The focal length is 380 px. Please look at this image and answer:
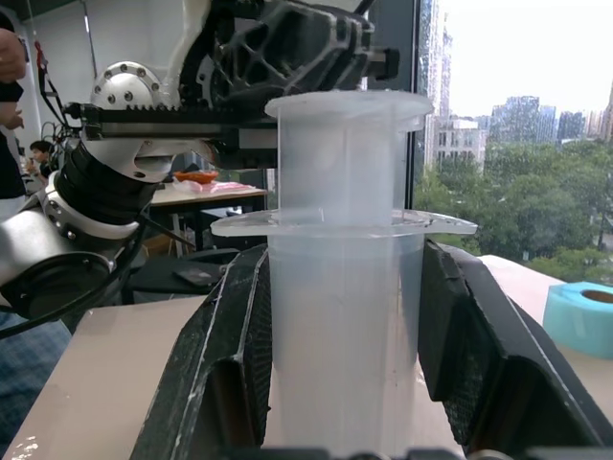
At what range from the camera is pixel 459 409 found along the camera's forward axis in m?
0.068

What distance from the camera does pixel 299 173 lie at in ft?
0.259

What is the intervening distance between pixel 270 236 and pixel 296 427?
0.044m

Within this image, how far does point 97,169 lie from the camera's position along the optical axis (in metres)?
0.235

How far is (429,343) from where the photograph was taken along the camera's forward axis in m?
0.076

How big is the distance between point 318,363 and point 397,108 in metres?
0.055

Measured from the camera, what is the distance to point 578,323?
41.2cm

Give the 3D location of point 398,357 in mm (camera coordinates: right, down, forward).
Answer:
(21, 27, 80)

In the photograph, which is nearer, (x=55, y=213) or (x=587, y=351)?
(x=55, y=213)

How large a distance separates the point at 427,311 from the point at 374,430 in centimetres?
3.0

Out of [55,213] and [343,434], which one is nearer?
[343,434]

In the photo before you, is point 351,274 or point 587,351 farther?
point 587,351

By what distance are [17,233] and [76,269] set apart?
0.045 meters

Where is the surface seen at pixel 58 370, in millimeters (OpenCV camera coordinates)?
(-295, 172, 454)

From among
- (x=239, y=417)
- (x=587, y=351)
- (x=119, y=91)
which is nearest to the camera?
(x=239, y=417)

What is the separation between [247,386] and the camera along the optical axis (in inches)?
2.39

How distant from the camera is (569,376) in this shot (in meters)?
0.057

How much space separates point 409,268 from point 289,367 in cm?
3.4

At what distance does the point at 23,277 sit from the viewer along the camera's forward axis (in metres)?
0.250

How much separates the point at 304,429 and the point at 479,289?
4.9 cm

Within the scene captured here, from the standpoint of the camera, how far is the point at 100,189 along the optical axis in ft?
0.791

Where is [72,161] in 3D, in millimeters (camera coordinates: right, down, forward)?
(-145, -43, 237)

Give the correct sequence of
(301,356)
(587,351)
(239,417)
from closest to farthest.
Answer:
(239,417) → (301,356) → (587,351)
